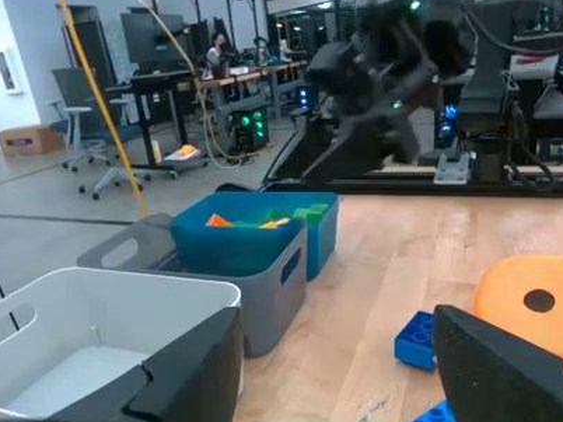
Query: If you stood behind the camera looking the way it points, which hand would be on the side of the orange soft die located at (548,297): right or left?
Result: right
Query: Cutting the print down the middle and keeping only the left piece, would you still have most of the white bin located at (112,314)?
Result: yes
